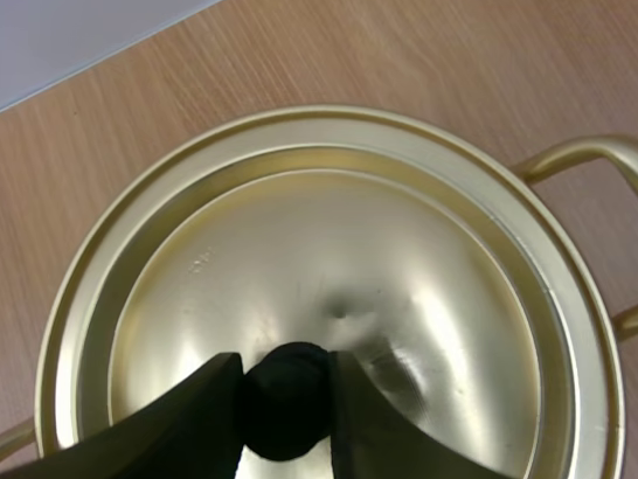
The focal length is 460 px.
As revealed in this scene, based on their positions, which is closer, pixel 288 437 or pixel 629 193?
pixel 288 437

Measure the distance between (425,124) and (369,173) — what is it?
0.02m

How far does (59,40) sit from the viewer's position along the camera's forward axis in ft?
0.76

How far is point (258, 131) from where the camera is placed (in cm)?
14.6

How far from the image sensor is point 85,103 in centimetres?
23.9

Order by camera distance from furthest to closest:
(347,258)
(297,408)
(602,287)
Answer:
(602,287) > (347,258) > (297,408)

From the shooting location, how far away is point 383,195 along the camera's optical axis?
142 millimetres

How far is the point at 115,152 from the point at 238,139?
116mm

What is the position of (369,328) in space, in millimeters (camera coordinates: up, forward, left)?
(-26, 133, -15)

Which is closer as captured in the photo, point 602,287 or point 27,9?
point 602,287

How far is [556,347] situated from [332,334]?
0.06 metres

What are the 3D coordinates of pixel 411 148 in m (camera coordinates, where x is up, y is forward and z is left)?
(0.027, 0.137, -0.028)

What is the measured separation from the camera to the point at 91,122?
237 millimetres

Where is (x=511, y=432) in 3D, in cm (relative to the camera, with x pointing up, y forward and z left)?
(-5.5, 12.4, -5.4)

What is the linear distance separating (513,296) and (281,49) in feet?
0.54

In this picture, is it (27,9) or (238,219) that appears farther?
(27,9)

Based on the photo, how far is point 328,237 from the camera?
0.463 feet

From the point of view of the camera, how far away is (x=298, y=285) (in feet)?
0.46

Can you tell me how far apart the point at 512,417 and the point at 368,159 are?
8.7 cm

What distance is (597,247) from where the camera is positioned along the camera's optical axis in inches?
7.35

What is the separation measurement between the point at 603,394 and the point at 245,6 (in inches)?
8.94

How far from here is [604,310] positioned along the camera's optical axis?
12.0cm

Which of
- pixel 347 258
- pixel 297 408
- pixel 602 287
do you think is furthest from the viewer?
pixel 602 287
